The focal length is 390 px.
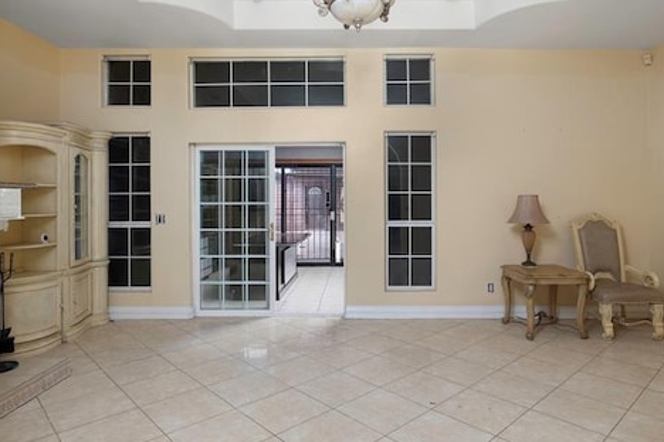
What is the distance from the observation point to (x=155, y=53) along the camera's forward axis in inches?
179

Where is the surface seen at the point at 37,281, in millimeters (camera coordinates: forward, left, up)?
(3725, 2634, -531)

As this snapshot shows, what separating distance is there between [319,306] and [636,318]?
3.70 m

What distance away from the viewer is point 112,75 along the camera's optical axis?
4.64 m

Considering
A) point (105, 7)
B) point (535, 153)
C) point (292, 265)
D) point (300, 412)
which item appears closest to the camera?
point (300, 412)

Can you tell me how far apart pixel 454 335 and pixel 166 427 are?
105 inches

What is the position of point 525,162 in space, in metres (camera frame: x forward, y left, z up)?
(4.32, -2.23, 0.68)

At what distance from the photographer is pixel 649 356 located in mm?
3312

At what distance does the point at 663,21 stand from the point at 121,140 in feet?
19.2

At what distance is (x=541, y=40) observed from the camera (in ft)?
13.1

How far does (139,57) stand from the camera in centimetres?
460

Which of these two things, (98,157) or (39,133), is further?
(98,157)

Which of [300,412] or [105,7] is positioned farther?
[105,7]

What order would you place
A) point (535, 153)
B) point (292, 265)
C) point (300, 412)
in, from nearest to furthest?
point (300, 412) → point (535, 153) → point (292, 265)

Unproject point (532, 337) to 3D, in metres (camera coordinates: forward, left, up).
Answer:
(3.76, -1.97, -1.14)

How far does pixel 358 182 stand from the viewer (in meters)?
4.48

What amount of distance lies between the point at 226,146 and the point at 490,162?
10.1 feet

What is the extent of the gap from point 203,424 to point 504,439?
1800 millimetres

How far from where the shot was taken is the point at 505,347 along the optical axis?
3601 mm

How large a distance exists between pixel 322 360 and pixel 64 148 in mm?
3185

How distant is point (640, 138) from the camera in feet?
13.8

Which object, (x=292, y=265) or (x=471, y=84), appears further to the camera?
(x=292, y=265)

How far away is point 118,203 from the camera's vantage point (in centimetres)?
470
